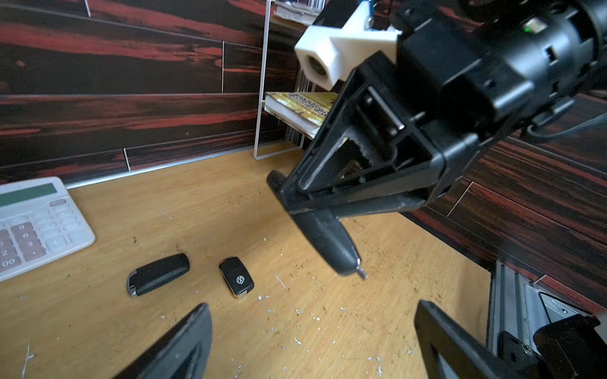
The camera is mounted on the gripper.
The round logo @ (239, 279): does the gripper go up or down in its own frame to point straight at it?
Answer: down
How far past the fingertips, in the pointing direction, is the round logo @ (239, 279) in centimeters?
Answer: 17.4
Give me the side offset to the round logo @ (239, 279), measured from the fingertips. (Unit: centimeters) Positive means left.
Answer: 11.1
